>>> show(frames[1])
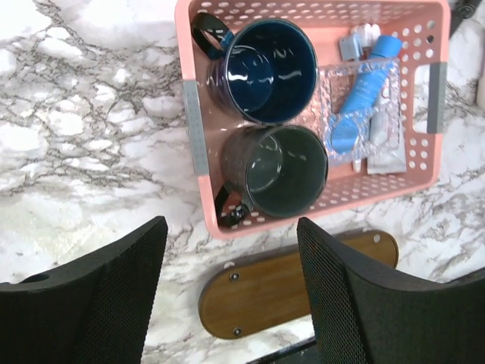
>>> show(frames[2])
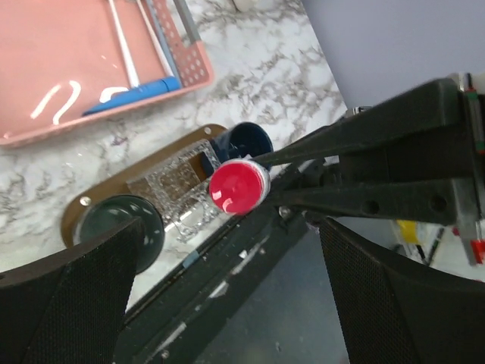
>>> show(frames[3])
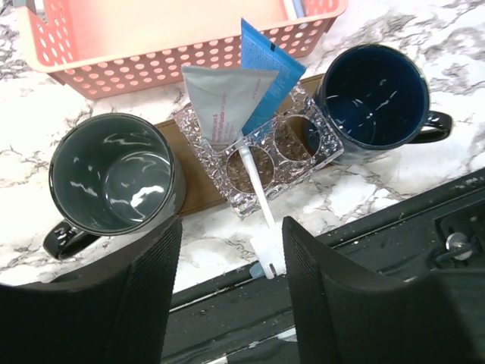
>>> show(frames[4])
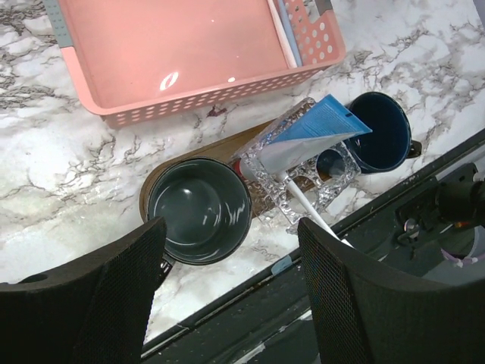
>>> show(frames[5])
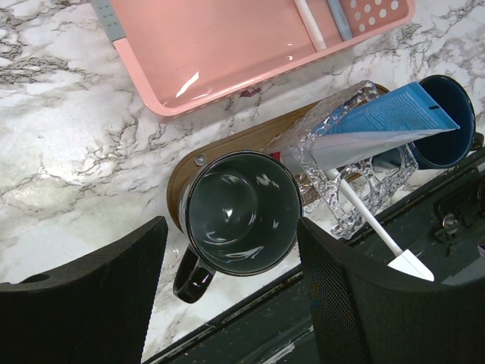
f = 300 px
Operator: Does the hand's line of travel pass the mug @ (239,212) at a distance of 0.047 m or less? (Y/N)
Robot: N.
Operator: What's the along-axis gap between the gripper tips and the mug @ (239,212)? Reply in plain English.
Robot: For the fingertips to be even with the mug @ (239,212), the arm must advance 0.087 m.
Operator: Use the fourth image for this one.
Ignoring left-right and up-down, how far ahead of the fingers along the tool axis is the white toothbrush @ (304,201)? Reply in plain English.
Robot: The white toothbrush @ (304,201) lies ahead of the gripper tips, along the gripper axis, by 0.090 m.
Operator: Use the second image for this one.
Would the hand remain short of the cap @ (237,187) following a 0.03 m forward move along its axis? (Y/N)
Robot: N.
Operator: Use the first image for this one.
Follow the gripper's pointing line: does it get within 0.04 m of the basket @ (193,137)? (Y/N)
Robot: N.
